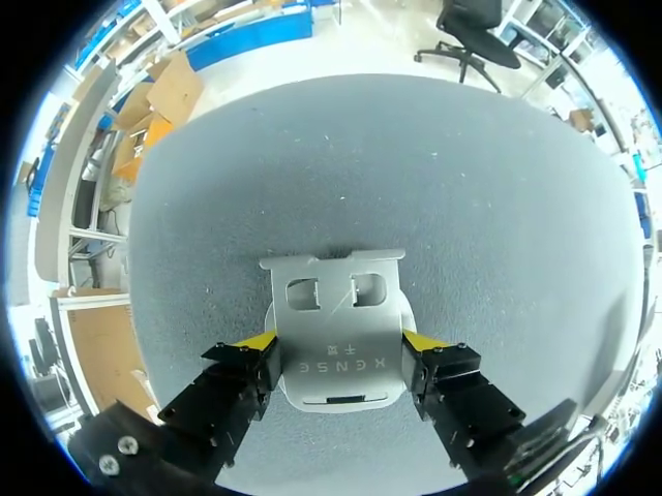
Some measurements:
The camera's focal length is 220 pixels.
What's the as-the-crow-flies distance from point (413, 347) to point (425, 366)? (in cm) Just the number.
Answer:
1.5
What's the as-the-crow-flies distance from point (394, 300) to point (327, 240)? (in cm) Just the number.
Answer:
5.0
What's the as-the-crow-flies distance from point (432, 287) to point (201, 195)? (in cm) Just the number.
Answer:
16.4
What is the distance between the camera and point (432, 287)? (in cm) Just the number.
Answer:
12.1
